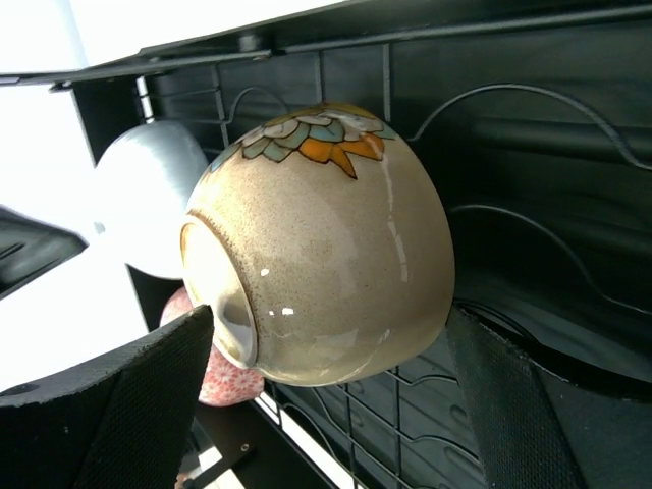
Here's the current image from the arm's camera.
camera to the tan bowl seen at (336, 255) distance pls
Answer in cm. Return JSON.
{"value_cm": 10.9}
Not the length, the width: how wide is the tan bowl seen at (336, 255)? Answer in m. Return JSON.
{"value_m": 0.094}
